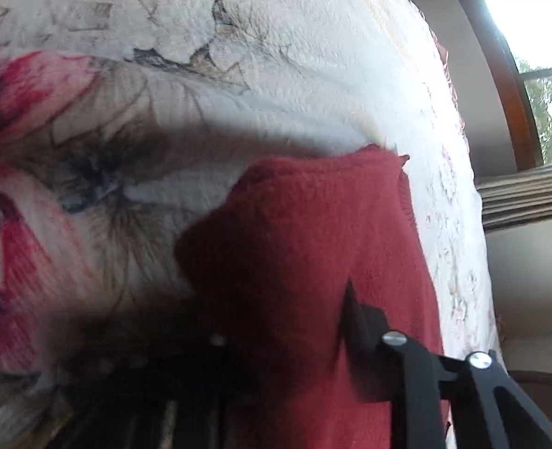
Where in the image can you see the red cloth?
(308, 237)

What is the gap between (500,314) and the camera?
140.5 cm

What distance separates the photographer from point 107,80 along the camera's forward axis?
0.240 feet

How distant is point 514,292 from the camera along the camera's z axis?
4.318ft

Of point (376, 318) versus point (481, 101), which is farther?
point (481, 101)

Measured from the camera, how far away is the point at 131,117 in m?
0.08

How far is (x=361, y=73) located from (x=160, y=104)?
9.06 inches

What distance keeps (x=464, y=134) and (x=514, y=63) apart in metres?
0.83

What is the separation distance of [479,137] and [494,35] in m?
0.67

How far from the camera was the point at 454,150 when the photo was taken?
0.70 meters

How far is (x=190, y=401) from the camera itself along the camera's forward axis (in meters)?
0.06

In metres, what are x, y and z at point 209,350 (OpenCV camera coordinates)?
(-0.022, 0.039, 0.083)

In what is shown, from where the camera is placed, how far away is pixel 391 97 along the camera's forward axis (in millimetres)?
326

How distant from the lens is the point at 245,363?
82 millimetres

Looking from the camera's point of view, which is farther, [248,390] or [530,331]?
[530,331]

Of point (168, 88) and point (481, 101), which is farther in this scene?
point (481, 101)

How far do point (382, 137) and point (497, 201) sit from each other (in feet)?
4.73

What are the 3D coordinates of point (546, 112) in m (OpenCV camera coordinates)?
(1.578, -0.669, 1.026)
